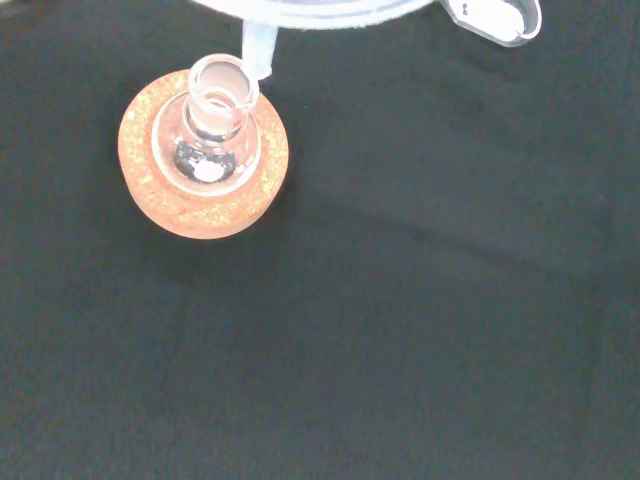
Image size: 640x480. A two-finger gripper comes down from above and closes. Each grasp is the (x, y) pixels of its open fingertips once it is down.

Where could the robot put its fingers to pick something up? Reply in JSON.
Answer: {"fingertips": [[149, 69], [293, 117]]}

